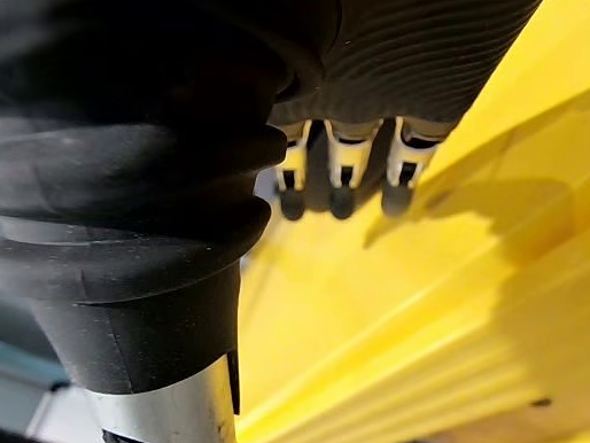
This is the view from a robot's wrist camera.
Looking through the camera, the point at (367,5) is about 3 in away.
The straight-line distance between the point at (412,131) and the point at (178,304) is 4 in.
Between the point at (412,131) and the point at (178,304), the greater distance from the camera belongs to the point at (412,131).
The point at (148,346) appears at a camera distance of 2 in.
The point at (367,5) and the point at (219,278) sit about 2 in from each other.
